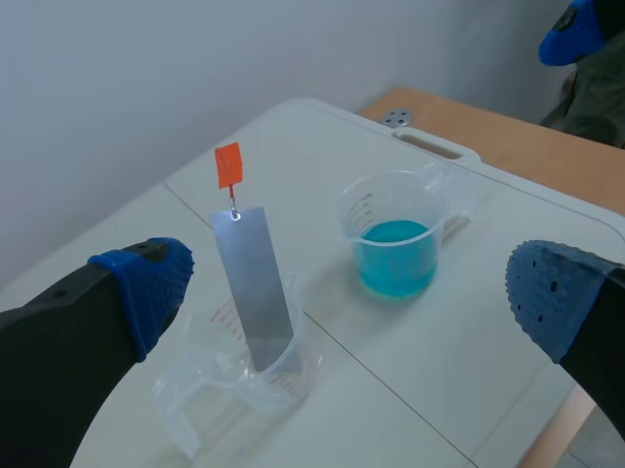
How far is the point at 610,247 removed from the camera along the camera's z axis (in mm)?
358

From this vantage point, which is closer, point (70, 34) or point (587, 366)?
point (587, 366)

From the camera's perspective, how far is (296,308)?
1.261 ft

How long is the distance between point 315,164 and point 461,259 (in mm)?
242

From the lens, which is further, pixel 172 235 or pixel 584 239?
pixel 172 235

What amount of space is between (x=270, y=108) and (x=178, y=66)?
0.154 meters

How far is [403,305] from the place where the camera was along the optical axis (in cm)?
36.7

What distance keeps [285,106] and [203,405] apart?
1.602 ft

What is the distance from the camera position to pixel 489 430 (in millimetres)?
281

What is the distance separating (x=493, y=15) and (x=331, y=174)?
2.430 ft

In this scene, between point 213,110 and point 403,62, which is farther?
point 403,62

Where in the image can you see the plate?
[256, 292]

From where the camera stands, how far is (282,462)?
298 mm

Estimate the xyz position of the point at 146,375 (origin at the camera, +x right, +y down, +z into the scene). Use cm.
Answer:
(-15.8, 13.5, 37.5)

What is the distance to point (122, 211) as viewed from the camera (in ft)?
1.852

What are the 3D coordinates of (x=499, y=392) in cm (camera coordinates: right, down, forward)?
(14.1, 12.0, 29.7)

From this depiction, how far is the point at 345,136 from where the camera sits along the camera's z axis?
0.571 meters

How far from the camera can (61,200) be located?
587 mm
